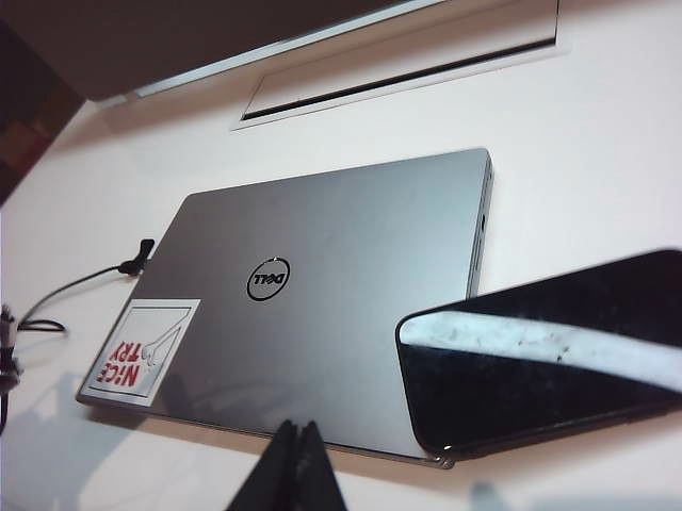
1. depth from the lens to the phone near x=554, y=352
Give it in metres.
Around 0.248 m.
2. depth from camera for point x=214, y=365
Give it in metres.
Around 0.354 m.
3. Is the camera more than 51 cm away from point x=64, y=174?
Yep.
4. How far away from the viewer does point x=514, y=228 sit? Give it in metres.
Around 0.331 m.
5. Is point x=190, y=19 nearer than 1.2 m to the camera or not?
Yep.
